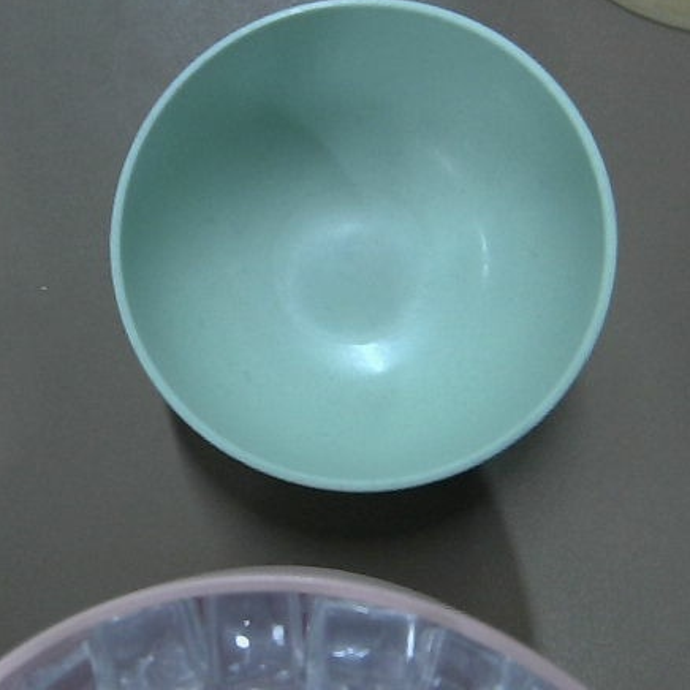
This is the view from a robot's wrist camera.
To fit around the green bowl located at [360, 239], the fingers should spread 5.3 inches.
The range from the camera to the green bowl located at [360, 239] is 9.8 inches.
